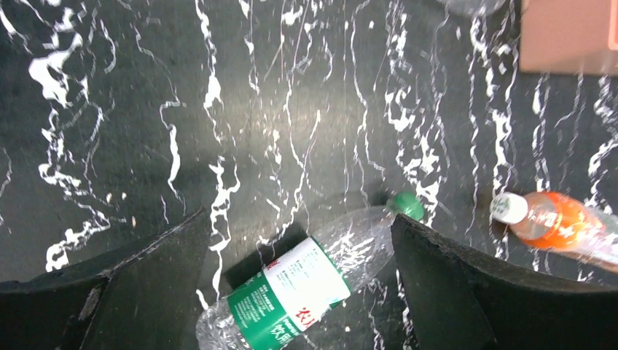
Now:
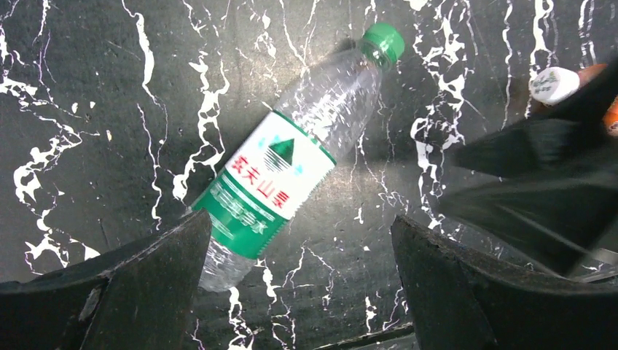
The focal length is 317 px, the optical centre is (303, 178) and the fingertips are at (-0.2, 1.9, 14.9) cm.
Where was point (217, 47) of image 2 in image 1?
[233, 153]
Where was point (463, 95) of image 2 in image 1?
[437, 198]
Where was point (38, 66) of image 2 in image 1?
[85, 164]
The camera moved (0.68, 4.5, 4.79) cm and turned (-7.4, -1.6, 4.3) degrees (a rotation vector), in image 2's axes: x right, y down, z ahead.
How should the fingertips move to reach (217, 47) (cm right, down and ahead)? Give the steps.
Same point in image 1: (233, 153)
Lens distortion: small
With the camera's turn undone = (233, 153) rotated by (7.4, 1.6, -4.3) degrees = (238, 117)
Shift in y = 117 - 47 = 70 px
Pixels from centre = 117 - 178 = -61 px
Depth = (focal length * move down - pixels from centre * move ahead) / shift = (317 * 4.5 - (-61) * 4.79) / 70 = (1426.5 - (-292.19)) / 70 = 1718.69 / 70 = 24.6 cm
Right of the camera = (x - centre x) * depth / focal length = (217 - 303) * 24.6 / 317 = -6.7 cm
Down from the camera = (y - centre y) * depth / focal length = (47 - 178) * 24.6 / 317 = -10.2 cm
Offset = (right, down, depth) - fingertips = (-6.7, -10.2, 24.6) - (-0.2, 1.9, 14.9) = (-6.5, -12.1, 9.7) cm
Is that point where the fingertips would close? no
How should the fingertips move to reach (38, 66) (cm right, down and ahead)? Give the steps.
Same point in image 1: (85, 164)
Lens distortion: small
With the camera's turn undone = (85, 164) rotated by (7.4, 1.6, -4.3) degrees = (94, 139)
Shift in y = 139 - 66 = 73 px
Pixels from centre = 139 - 178 = -39 px
Depth = (focal length * move down - pixels from centre * move ahead) / shift = (317 * 4.5 - (-39) * 4.79) / 73 = (1426.5 - (-186.81)) / 73 = 1613.31 / 73 = 22.1 cm
Right of the camera: about -18.8 cm
Down from the camera: about -7.9 cm
Offset = (right, down, depth) - fingertips = (-18.8, -7.9, 22.1) - (-0.2, 1.9, 14.9) = (-18.6, -9.8, 7.2) cm
Is that point where the fingertips would close? no
